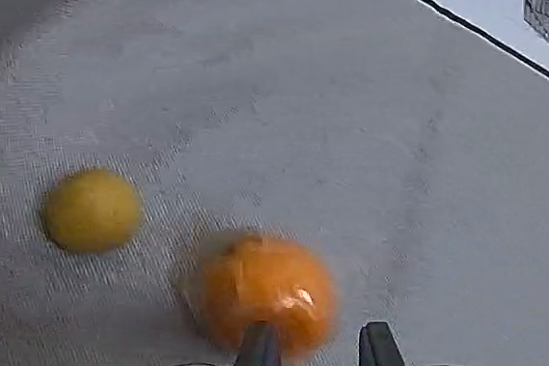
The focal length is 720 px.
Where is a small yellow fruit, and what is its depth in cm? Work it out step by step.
Location: (92, 211)
Edges: (91, 169), (91, 252)
Apparent size = 252 − 169 = 83 px
True size ≈ 2.6 cm
Distance = focal length × true size ÷ apparent size = 720 × 2.6 ÷ 83 = 22.6 cm
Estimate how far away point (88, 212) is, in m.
0.209
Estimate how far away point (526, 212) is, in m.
0.308
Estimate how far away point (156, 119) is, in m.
0.258
